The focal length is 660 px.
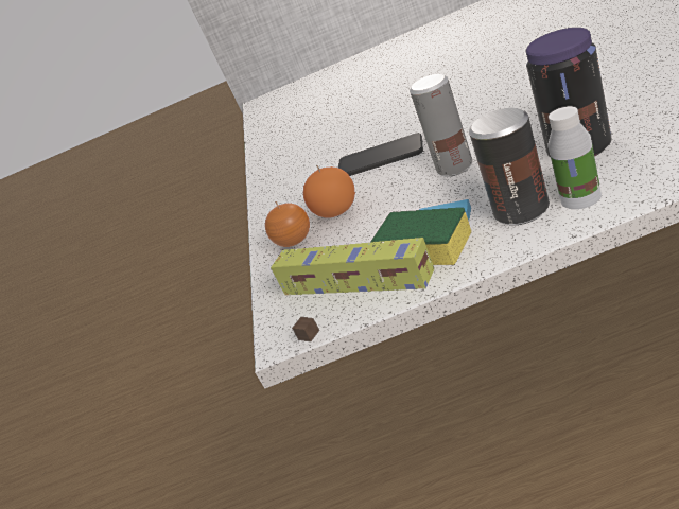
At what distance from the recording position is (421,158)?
100.4 centimetres

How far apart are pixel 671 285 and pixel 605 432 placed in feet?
1.572

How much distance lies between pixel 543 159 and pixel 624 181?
130 mm

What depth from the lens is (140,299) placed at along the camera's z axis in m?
2.646

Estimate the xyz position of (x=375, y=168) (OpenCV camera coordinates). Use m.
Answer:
(0.056, -0.136, 1.036)

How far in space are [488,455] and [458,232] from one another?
837mm

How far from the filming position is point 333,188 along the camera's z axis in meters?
0.909

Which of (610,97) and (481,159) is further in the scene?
(610,97)

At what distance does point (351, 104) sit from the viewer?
1.323 m

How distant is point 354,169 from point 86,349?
180.5 cm

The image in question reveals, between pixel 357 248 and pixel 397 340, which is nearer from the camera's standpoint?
pixel 357 248

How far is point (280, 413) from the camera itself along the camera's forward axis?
1.787m

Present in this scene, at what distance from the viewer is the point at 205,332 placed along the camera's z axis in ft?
7.425

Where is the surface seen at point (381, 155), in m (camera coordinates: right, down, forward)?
(0.067, -0.158, 1.048)

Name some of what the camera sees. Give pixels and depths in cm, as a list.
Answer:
- sponge (434, 230): 75.3 cm
- cube (306, 329): 72.4 cm
- can (441, 124): 87.5 cm

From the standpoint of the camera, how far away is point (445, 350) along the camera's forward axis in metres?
1.747

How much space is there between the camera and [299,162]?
1.173m

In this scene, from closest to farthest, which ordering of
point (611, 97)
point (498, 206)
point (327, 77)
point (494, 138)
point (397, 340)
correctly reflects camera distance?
point (494, 138)
point (498, 206)
point (611, 97)
point (327, 77)
point (397, 340)
